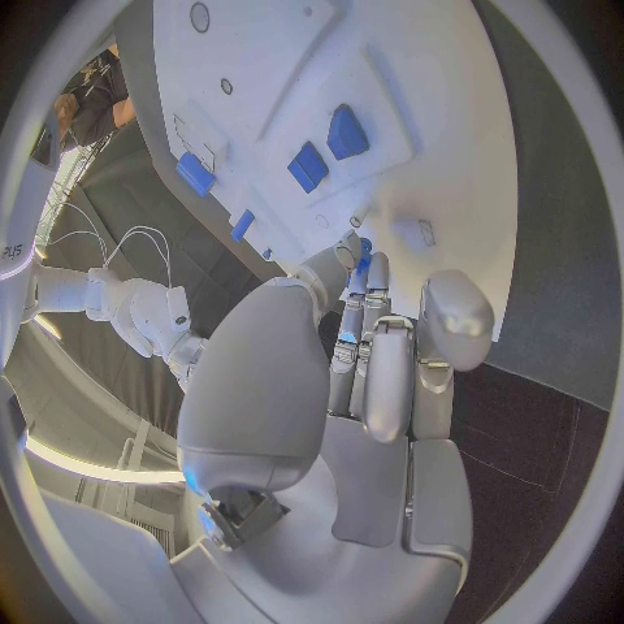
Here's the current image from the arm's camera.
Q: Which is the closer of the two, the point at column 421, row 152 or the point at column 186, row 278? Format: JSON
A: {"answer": "point at column 421, row 152"}
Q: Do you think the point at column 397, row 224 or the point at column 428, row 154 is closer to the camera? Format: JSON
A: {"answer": "point at column 428, row 154"}
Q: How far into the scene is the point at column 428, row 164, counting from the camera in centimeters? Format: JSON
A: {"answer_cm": 7.1}
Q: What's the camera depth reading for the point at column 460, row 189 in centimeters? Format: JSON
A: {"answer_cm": 6.8}
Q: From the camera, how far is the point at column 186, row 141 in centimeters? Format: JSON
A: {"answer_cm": 14.7}
